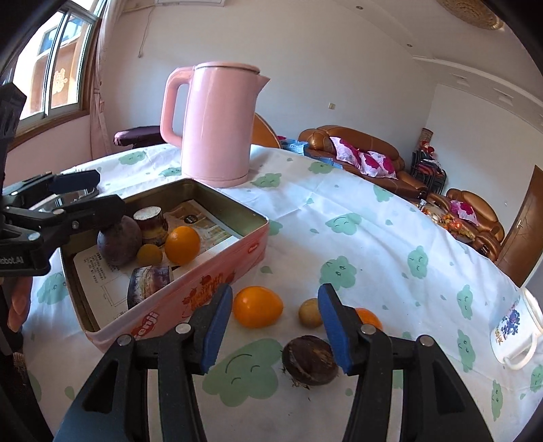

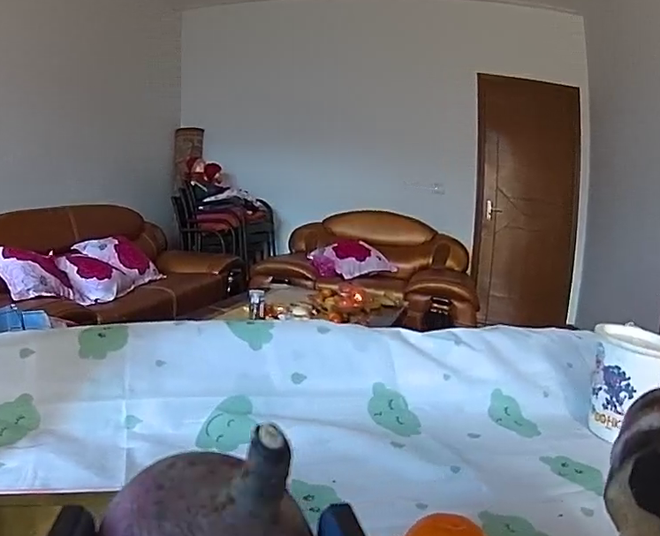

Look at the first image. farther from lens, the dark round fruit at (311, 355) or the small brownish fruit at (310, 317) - The small brownish fruit
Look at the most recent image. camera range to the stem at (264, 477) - 93 mm
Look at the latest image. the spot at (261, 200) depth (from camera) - 4468 mm
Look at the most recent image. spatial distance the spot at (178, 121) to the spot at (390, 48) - 1983 mm
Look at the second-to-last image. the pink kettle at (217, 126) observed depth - 309 mm
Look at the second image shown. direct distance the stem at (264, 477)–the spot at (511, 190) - 4454 mm
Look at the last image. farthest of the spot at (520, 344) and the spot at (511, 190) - The spot at (511, 190)
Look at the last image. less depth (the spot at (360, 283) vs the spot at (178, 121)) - The spot at (360, 283)
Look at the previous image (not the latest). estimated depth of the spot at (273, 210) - 321 mm
